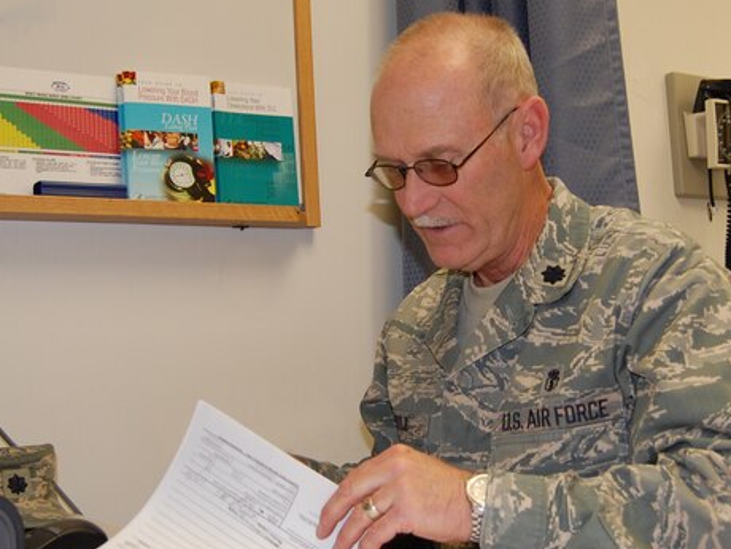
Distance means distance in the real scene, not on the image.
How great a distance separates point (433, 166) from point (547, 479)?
538 millimetres

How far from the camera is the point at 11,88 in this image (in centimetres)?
168

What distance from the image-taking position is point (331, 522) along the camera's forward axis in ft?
3.19

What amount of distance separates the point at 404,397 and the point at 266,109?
61 cm

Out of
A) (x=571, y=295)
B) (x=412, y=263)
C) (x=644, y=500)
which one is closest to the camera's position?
(x=644, y=500)

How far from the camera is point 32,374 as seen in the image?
170 cm

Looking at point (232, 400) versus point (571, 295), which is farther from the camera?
point (232, 400)

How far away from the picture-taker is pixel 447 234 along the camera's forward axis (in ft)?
4.86

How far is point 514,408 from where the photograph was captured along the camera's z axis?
4.60 ft

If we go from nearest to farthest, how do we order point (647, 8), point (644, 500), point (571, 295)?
point (644, 500), point (571, 295), point (647, 8)

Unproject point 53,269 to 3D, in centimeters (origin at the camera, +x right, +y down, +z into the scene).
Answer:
(-51, -1, 173)

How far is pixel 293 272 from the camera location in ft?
6.41

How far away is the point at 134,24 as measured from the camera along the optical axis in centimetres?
181

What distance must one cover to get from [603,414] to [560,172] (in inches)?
29.0

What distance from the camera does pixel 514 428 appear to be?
1.39 m

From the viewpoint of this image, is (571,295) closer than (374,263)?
Yes

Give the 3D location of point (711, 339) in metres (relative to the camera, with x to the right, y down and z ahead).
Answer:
(0.39, 0.07, 1.19)

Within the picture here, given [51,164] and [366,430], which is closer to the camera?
[51,164]

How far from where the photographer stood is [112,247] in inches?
70.0

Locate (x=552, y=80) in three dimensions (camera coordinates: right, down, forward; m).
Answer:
(0.35, -0.37, 1.97)

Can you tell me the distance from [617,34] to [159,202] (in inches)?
36.9

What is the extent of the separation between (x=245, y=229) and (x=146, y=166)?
0.77 feet

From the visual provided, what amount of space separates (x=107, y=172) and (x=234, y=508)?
33.6 inches
